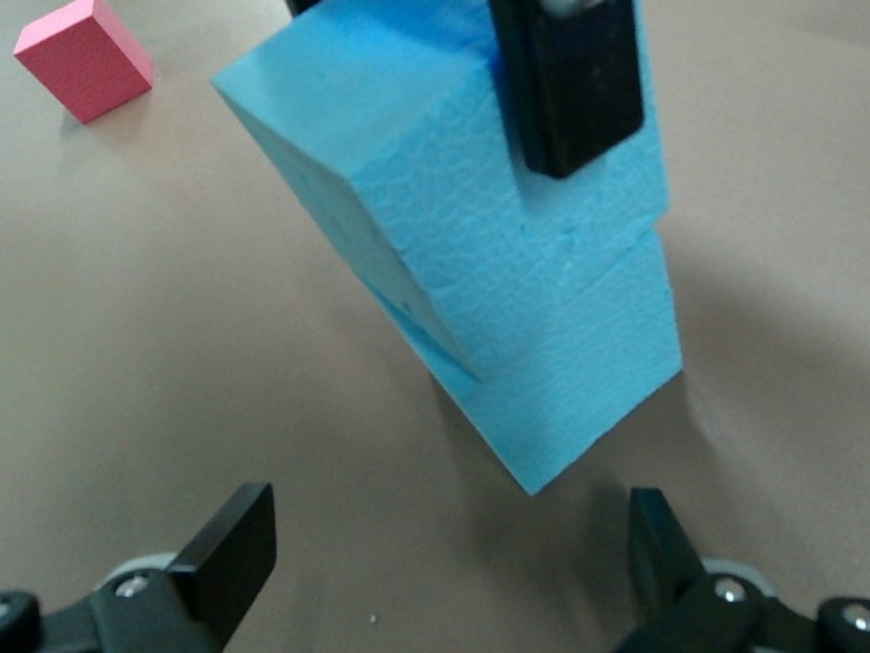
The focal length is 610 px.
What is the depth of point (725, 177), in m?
0.222
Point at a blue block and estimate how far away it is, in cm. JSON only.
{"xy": [370, 105], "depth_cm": 9.4}
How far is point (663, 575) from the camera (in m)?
0.118
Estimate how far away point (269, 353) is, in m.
0.238
